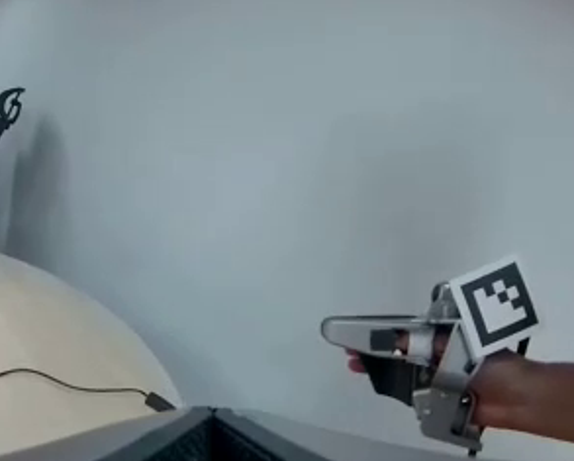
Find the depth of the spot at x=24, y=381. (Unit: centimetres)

approximately 29.4 centimetres

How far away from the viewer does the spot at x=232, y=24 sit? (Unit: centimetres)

approximately 90.0 centimetres

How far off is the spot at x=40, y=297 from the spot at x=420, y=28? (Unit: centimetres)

approximately 120.1 centimetres

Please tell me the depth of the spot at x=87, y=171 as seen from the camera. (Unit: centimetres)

approximately 102.0 centimetres

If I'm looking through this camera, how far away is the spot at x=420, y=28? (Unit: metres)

approximately 0.771 metres

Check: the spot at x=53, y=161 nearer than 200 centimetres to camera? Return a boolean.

true

